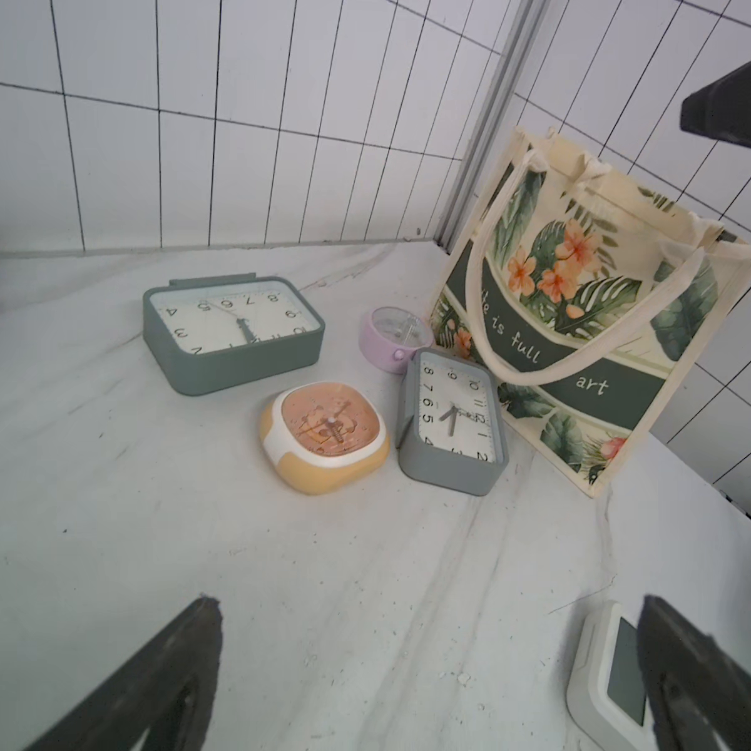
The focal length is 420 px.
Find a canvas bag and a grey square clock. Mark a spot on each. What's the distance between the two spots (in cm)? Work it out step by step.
Canvas bag: at (599, 290), depth ≈ 38.3 cm
Grey square clock: at (449, 410), depth ≈ 41.8 cm
Gap across the image ≈ 16.9 cm
Depth gap = 41.8 - 38.3 = 3.5 cm
Distance = sqrt(gap across the image^2 + depth gap^2) = sqrt(16.9^2 + 3.5^2) = 17.3 cm
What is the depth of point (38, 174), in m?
0.411
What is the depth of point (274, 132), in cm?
53.5
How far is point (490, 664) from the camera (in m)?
0.299
